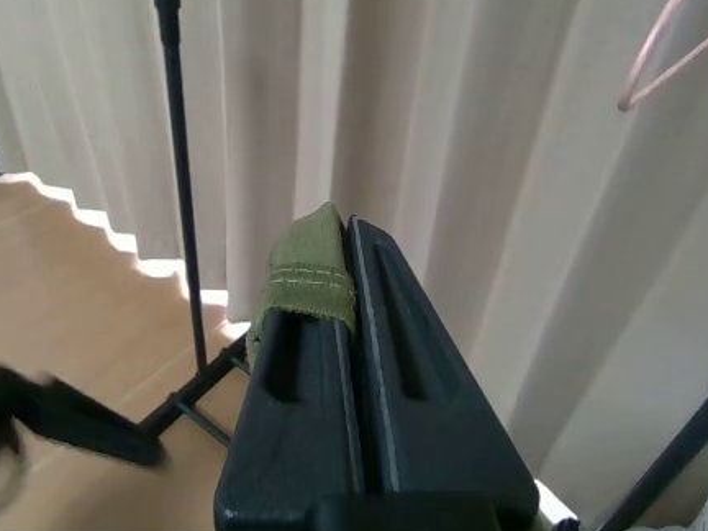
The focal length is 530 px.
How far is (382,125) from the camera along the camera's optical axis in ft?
2.560

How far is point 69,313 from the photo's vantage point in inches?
51.57

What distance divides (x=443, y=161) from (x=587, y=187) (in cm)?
17.9

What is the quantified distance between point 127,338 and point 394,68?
0.938 metres

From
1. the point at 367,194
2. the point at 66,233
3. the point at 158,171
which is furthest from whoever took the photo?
the point at 66,233

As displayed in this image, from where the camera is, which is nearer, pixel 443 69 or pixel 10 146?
pixel 443 69

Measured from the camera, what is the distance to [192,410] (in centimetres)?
112.1

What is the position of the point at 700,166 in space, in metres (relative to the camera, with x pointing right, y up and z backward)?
(0.358, 0.103, -0.579)

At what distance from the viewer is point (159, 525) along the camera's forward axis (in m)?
0.944

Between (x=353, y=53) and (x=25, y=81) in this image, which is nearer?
(x=353, y=53)

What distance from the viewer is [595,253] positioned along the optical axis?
2.212 feet

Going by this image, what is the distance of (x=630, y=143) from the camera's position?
1.877 feet

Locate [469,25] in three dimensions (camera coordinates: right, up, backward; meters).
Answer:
(0.127, 0.267, -0.595)

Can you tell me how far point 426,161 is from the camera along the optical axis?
28.92 inches

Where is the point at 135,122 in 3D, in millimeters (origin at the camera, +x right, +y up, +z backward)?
(-478, 315, -1114)

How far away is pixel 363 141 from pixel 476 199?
0.186 metres

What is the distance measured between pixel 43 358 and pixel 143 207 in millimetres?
435

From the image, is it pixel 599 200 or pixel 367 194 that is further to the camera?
pixel 367 194

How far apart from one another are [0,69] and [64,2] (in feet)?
1.743

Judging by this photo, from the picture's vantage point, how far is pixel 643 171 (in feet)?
1.948

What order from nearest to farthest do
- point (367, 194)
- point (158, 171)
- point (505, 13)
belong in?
point (505, 13) → point (367, 194) → point (158, 171)

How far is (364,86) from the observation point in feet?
2.424

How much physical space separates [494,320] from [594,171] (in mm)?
307
